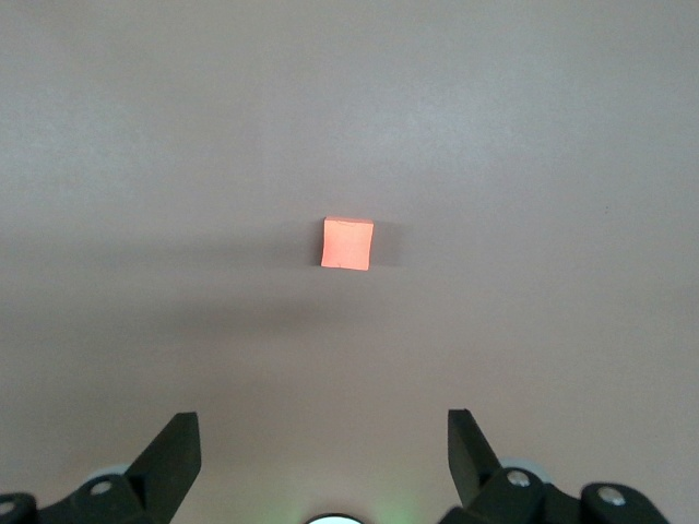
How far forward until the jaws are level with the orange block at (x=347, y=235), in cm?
37.9 cm
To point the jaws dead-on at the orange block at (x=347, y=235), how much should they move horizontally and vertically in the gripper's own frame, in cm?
0.9 cm to the right, 5.2 cm up
